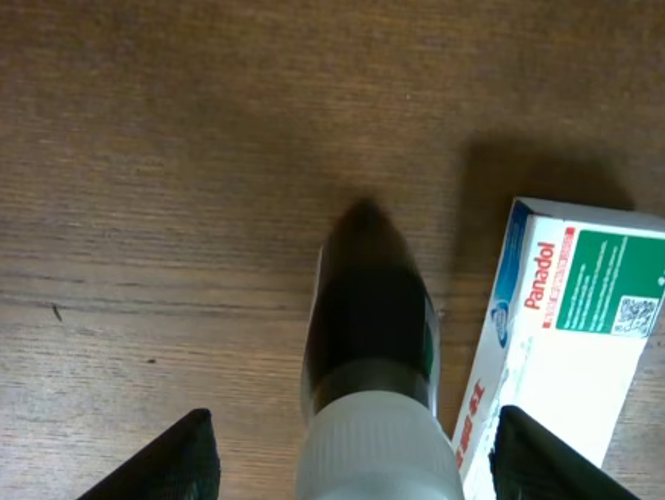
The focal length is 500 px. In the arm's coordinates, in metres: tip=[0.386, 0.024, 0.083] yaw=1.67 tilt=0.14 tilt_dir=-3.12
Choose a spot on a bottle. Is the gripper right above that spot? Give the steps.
Bottle: pixel (380, 484)
Going straight down, the gripper lands at: (354, 434)
Error right in the image ≈ 0.005 m
Error up in the image ≈ 0.007 m (as if seen from straight overhead; perspective puts the point's pixel below the landing spot)
Image right, in the arm's axes = (cos(yaw), sin(yaw)) = (cos(1.67), sin(1.67)) = (-0.099, 0.995)
Image up, in the arm's axes = (-sin(yaw), cos(yaw)) = (-0.995, -0.099)
Move = error right × image right + error up × image up = 0.005 × (-0.099, 0.995) + 0.007 × (-0.995, -0.099) = (-0.007, 0.004) m
New position = tip + move = (0.386, 0.024) + (-0.007, 0.004) = (0.379, 0.028) m
Length of the move = √((-0.007)² + 0.004²) = 0.008 m
Lined up (within 0.02 m)? 0.008 < 0.02, so yes
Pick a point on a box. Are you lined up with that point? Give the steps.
Box: pixel (589, 257)
Going straight down, the gripper lands at: (354, 434)
Error right in the image ≈ 0.072 m
Error up in the image ≈ 0.016 m
Image right, in the arm's axes = (cos(yaw), sin(yaw)) = (cos(1.67), sin(1.67)) = (-0.099, 0.995)
Image up, in the arm's axes = (-sin(yaw), cos(yaw)) = (-0.995, -0.099)
Move = error right × image right + error up × image up = 0.072 × (-0.099, 0.995) + 0.016 × (-0.995, -0.099) = (-0.023, 0.070) m
New position = tip + move = (0.386, 0.024) + (-0.023, 0.070) = (0.363, 0.094) m
Length of the move = √((-0.023)² + 0.070²) = 0.074 m
Lined up (within 0.02 m)? 0.074 ≥ 0.02, so no
